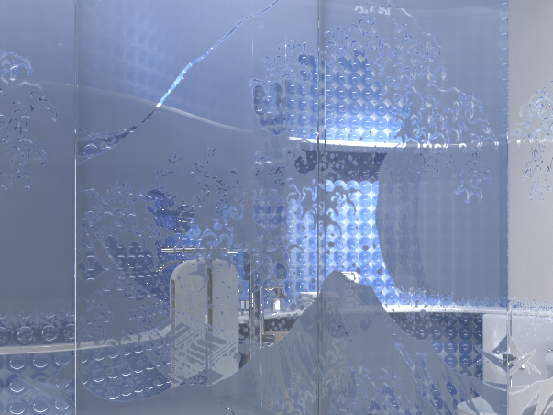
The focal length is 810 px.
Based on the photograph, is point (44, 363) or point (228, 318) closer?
point (44, 363)

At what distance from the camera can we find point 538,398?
375 centimetres

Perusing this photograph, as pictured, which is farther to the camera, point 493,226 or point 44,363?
point 493,226

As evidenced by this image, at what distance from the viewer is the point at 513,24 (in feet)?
13.1

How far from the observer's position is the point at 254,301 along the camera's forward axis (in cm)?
340

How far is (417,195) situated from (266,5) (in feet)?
3.60

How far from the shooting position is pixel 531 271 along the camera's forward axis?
150 inches

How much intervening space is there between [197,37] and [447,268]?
1571mm

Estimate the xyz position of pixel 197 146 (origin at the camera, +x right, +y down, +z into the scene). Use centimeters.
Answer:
(-32, -25, 332)

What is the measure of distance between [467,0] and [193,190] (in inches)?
66.0

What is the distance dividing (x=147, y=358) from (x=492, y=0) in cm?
239

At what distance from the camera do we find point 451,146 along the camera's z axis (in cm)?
388

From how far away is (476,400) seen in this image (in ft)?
12.8

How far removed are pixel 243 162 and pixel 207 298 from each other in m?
0.58

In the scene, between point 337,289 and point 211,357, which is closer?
point 211,357

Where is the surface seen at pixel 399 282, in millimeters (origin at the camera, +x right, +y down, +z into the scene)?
(559, 342, 3713)

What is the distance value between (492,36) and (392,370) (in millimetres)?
1681

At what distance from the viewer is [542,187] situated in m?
3.78

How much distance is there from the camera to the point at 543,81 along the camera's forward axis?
12.4 feet

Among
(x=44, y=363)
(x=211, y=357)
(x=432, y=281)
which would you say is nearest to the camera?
(x=44, y=363)

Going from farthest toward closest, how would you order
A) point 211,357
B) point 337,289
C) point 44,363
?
point 337,289 → point 211,357 → point 44,363

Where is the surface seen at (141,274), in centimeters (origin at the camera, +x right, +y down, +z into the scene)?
(-53, 27, 318)

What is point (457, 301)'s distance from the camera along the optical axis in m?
3.86
